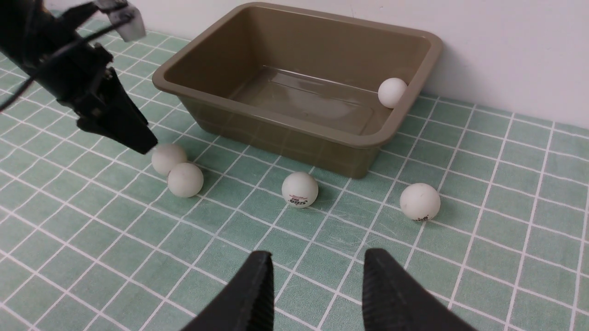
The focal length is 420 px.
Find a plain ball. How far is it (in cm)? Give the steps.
Location: (420, 196)
Edges: (400, 202), (440, 202)
Apparent size = 440 - 400 = 40 px
True size ≈ 4.0 cm
Distance = focal length × true size / apparent size = 420 × 4.0 / 40 = 42.0 cm
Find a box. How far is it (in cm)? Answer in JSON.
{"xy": [274, 78], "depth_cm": 64.4}
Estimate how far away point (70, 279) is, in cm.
42.7
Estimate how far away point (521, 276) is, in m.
0.394
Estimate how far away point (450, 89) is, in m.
0.577
